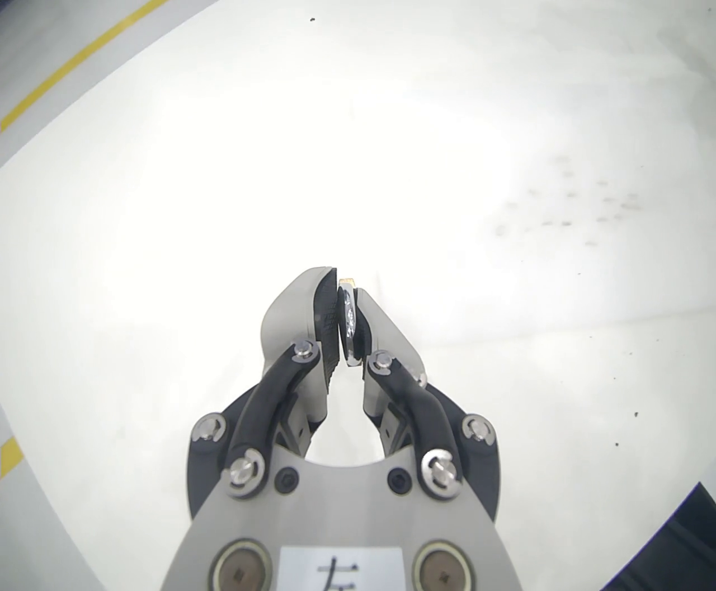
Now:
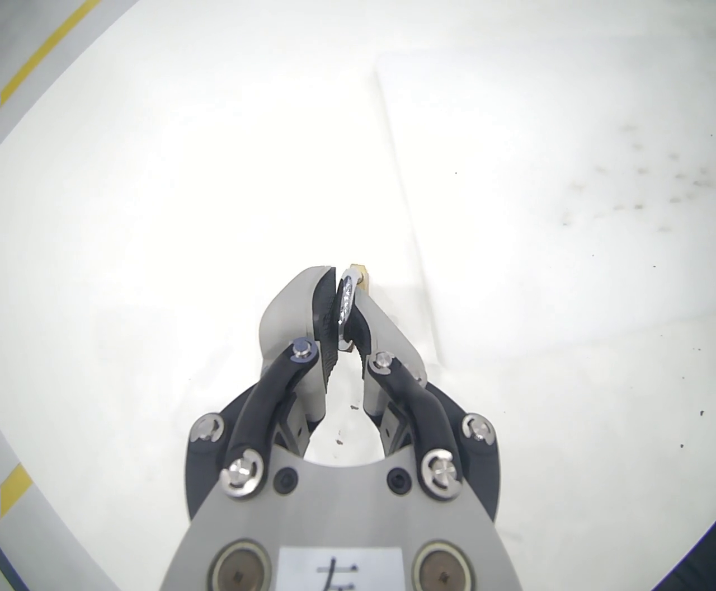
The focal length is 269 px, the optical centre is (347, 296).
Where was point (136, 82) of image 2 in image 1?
[158, 99]
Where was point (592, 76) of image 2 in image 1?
[532, 117]
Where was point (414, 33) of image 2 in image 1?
[385, 78]
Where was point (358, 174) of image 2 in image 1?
[329, 184]
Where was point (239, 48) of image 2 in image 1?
[244, 80]
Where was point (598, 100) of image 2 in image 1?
[536, 136]
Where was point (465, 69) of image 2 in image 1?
[424, 108]
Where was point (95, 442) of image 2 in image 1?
[76, 399]
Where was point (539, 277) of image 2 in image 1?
[475, 277]
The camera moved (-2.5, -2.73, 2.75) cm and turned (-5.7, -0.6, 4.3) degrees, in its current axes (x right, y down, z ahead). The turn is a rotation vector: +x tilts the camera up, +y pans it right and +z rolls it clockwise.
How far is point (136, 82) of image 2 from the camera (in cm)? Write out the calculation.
Match in image 1: (158, 99)
Lens distortion: too large to triangulate
Estimated depth: about 17.7 cm
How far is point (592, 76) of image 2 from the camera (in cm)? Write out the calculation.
Match in image 1: (532, 117)
Lens distortion: too large to triangulate
Estimated depth: about 15.9 cm
